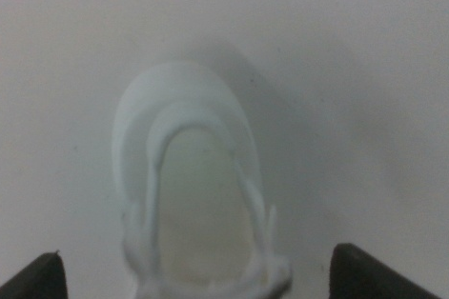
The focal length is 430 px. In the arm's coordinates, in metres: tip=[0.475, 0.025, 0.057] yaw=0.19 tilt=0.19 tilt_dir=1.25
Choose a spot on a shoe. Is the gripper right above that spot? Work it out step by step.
Shoe: at (194, 208)
Where the gripper would land: (186, 217)
Error right in the picture ≈ 0.004 m
Error up in the picture ≈ 0.003 m
Picture right, in the arm's axes = (cos(yaw), sin(yaw)) = (cos(0.19), sin(0.19)) = (0.982, 0.189)
Picture up, in the arm's axes = (-sin(yaw), cos(yaw)) = (-0.189, 0.982)
Move = error right × picture right + error up × picture up = 0.004 × (0.982, 0.189) + 0.003 × (-0.189, 0.982) = (0.003, 0.004) m
Goal = tip + move = (0.475, 0.025) + (0.003, 0.004) = (0.478, 0.029) m
Length of the move = √(0.003² + 0.004²) = 0.005 m
Lined up (within 0.02 m)? 0.005 < 0.02, so yes
